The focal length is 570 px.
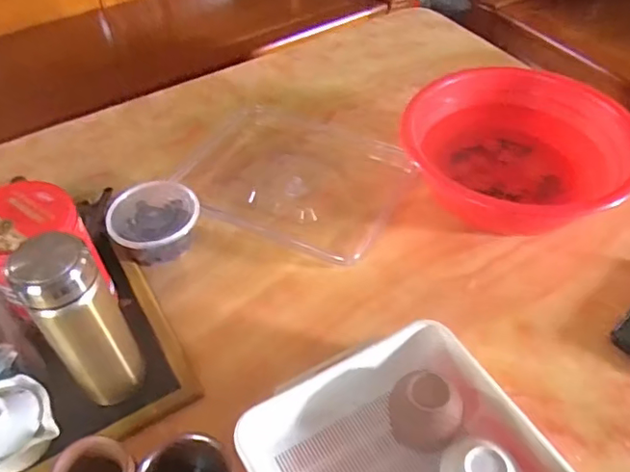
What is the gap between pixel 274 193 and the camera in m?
0.785

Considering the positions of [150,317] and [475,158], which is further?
[475,158]

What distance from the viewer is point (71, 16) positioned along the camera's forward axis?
1.505 meters

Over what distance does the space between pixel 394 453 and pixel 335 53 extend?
75.5 cm

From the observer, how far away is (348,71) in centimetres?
100.8

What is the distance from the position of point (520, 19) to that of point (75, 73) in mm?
1173

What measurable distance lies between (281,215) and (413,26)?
22.27 inches

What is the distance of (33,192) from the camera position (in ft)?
1.883

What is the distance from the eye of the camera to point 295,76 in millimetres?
991

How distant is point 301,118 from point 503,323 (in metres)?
0.444

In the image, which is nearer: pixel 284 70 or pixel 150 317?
pixel 150 317

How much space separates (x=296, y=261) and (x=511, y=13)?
1118 millimetres

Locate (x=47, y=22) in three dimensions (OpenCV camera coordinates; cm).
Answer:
(-69.1, -55.1, 146.2)

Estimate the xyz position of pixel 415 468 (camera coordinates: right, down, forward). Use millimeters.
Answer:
(95, 220, 536)

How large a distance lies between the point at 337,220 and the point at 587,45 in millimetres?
1019

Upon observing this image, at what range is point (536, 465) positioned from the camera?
1.682 feet

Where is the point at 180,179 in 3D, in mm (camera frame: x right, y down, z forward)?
(-190, -80, 802)

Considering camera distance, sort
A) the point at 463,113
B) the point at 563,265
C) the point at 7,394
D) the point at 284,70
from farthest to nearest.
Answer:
the point at 284,70, the point at 463,113, the point at 563,265, the point at 7,394

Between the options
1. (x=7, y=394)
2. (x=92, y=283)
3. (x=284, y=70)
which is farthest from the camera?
(x=284, y=70)

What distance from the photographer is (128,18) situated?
1.584 metres

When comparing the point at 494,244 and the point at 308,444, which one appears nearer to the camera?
the point at 308,444

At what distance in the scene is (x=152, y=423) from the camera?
1.877ft

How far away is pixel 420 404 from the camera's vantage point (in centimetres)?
51.5
